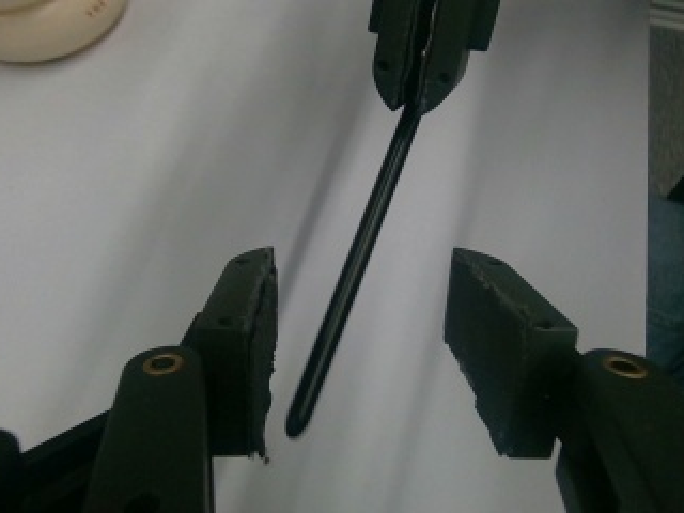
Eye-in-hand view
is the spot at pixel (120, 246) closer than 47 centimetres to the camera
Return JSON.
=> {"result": true}
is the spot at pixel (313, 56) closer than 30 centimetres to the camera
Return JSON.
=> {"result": true}
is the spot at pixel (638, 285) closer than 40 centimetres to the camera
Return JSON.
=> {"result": true}
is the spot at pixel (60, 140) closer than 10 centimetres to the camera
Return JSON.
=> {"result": false}
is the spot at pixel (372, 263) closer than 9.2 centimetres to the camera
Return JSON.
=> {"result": false}
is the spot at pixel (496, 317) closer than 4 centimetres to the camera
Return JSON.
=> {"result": false}
